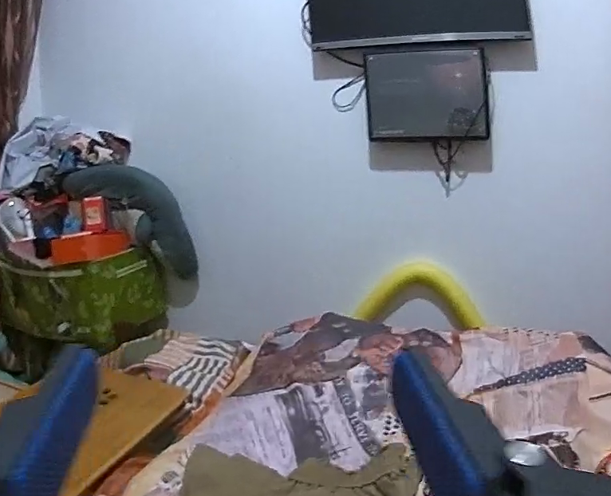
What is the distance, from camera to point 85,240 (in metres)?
1.540

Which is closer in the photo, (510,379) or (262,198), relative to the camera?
(510,379)

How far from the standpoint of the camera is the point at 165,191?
1.778 metres

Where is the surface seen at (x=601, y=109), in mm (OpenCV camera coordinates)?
(986, -436, 1363)

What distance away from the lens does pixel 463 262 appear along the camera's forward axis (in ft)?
5.322

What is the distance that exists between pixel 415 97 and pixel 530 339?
907mm

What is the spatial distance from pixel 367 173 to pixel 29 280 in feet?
4.282

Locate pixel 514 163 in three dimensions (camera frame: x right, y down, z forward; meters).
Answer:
(0.694, -0.270, 1.500)

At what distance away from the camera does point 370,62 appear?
1505 millimetres

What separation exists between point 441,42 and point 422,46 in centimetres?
6.5

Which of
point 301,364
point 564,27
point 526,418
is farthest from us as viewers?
point 564,27

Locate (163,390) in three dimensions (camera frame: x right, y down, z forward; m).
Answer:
(-0.292, 0.301, 0.970)

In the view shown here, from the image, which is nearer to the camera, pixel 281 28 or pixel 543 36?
pixel 543 36

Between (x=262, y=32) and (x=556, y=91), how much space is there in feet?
3.452

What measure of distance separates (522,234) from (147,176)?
4.455ft

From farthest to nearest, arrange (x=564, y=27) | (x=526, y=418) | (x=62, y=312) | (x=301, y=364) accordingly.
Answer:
(x=62, y=312)
(x=564, y=27)
(x=301, y=364)
(x=526, y=418)

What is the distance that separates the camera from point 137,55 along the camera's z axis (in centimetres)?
185.1

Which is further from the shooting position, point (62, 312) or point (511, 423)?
point (62, 312)

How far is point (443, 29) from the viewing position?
140.9 centimetres

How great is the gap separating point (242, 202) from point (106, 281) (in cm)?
58.1

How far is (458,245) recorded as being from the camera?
161.6 centimetres

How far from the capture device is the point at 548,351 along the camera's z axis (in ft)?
2.594

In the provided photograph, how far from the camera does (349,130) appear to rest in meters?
1.653
